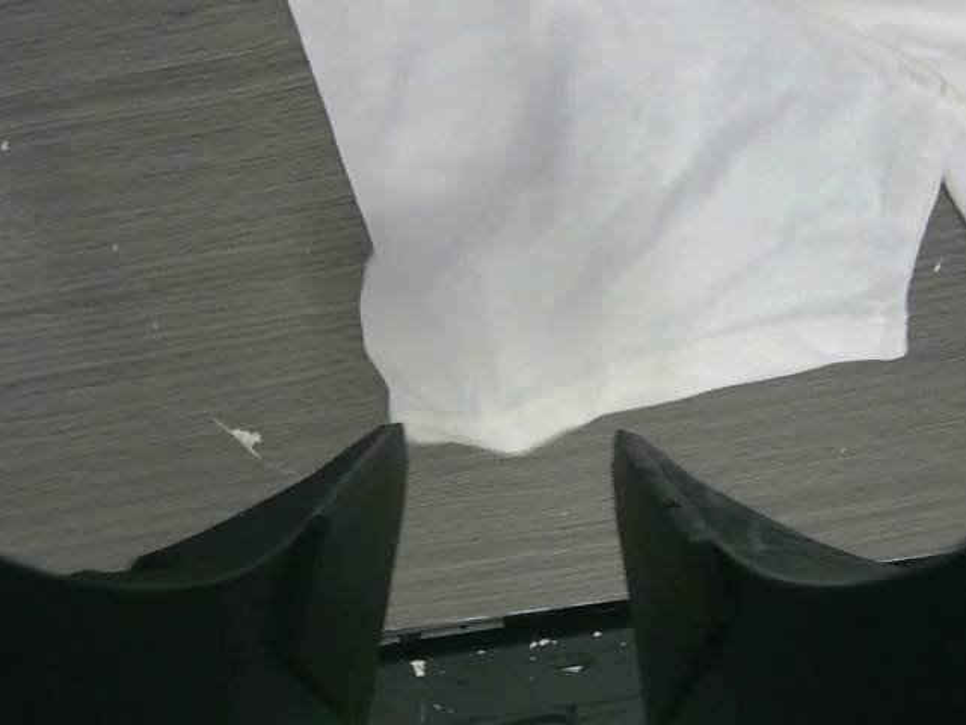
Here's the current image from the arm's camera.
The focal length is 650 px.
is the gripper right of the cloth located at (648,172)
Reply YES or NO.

NO.

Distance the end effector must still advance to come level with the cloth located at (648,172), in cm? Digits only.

11.2

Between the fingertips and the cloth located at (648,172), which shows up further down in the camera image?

The fingertips.

